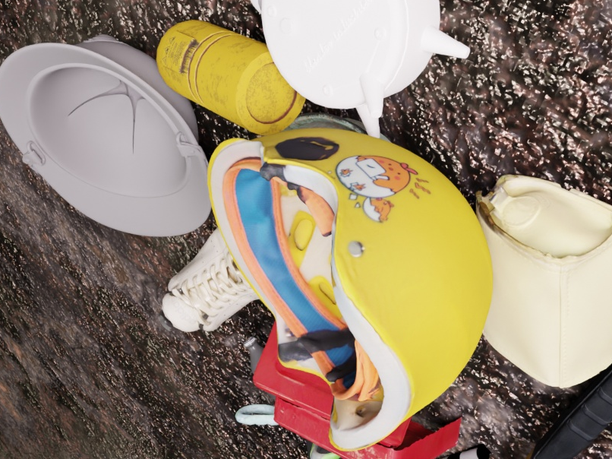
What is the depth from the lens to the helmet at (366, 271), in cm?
50.2
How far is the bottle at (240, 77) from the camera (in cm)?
60.1
